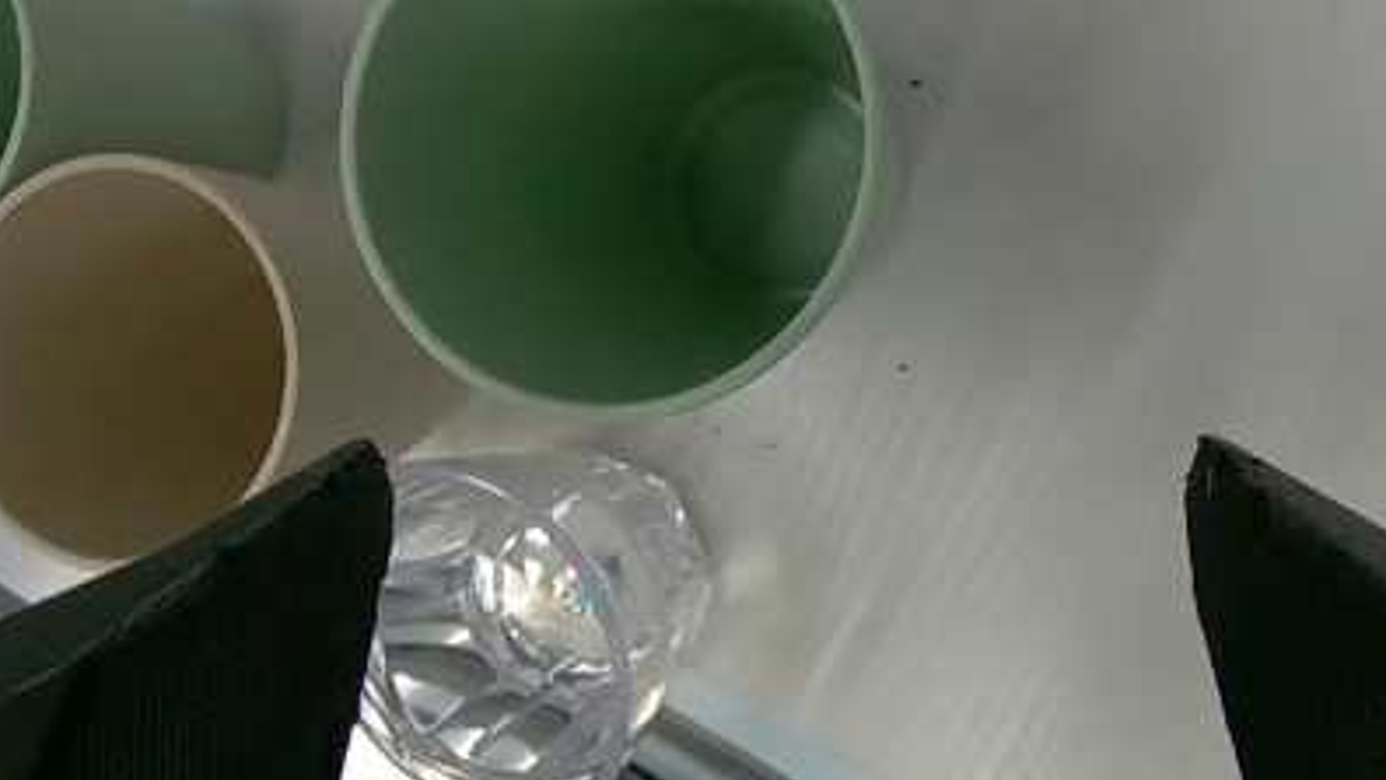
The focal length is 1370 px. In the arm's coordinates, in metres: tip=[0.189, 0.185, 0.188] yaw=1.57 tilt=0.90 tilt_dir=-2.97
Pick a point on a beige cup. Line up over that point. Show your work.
Beige cup: at (162, 337)
Going straight down, the gripper lands at: (947, 379)
Offset right in the image ≈ -0.172 m
Offset up in the image ≈ 0.011 m
Image right, in the arm's axes = (cos(yaw), sin(yaw)) = (cos(1.57), sin(1.57)) = (0.001, 1.000)
Image up, in the arm's axes = (-sin(yaw), cos(yaw)) = (-1.000, 0.001)
Move = offset right × image right + offset up × image up = -0.172 × (0.001, 1.000) + 0.011 × (-1.000, 0.001) = (-0.011, -0.172) m
Target = tip + move = (0.189, 0.185) + (-0.011, -0.172) = (0.178, 0.013) m
Length of the move = √((-0.011)² + (-0.172)²) = 0.172 m
Lined up already (within 0.02 m)? 0.172 ≥ 0.02, so no
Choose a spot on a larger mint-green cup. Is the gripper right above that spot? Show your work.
Larger mint-green cup: at (614, 138)
Going straight down, the gripper lands at: (947, 379)
Offset right in the image ≈ -0.069 m
Offset up in the image ≈ 0.054 m
Image right, in the arm's axes = (cos(yaw), sin(yaw)) = (cos(1.57), sin(1.57)) = (0.001, 1.000)
Image up, in the arm's axes = (-sin(yaw), cos(yaw)) = (-1.000, 0.001)
Move = offset right × image right + offset up × image up = -0.069 × (0.001, 1.000) + 0.054 × (-1.000, 0.001) = (-0.054, -0.069) m
Target = tip + move = (0.189, 0.185) + (-0.054, -0.069) = (0.135, 0.116) m
Length of the move = √((-0.054)² + (-0.069)²) = 0.088 m
Lined up (within 0.02 m)? 0.088 ≥ 0.02, so no
